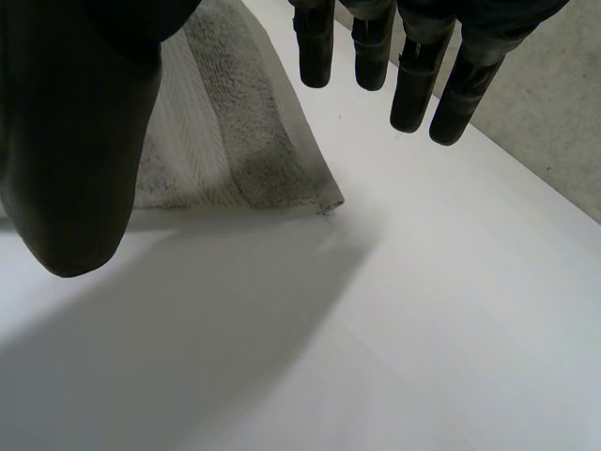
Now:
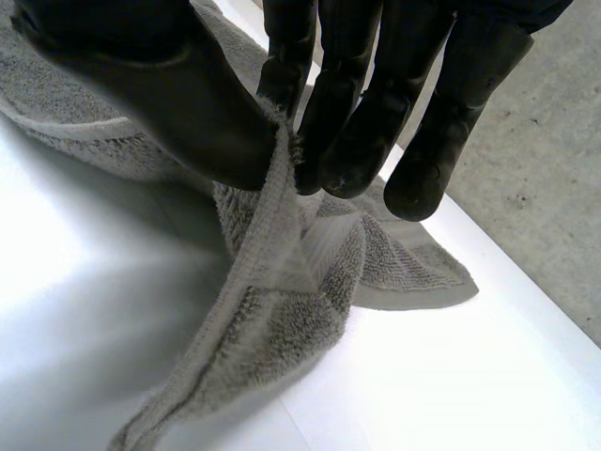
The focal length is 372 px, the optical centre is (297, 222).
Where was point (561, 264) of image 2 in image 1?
[521, 122]
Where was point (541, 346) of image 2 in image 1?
[508, 197]
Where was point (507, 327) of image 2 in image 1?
[476, 185]
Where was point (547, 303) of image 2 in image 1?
[511, 161]
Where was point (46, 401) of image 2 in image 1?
[67, 298]
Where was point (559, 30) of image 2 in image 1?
out of view
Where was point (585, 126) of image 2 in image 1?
out of view
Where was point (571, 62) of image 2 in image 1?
out of view
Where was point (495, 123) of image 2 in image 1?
out of view
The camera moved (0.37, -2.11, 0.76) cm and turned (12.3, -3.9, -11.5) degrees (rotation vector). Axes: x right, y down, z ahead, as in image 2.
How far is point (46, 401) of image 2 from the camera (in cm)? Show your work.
Same point in image 1: (67, 298)
Lens distortion: small
With the camera's turn undone = (67, 298) rotated by (-12.3, 3.9, 11.5) degrees = (71, 333)
Shift in y = 333 - 401 = -68 px
Pixels from centre = 333 - 222 = 111 px
Depth = (focal length * move down - pixels from centre * move ahead) / shift = (372 * (-2.11) - 111 * 0.76) / (-68) = (-784.92 - 84.36) / (-68) = -869.28 / (-68) = 12.8 cm
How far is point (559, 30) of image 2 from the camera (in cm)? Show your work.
Same point in image 1: out of view, so can't triangulate
Depth by eye ≈ 52.4 cm
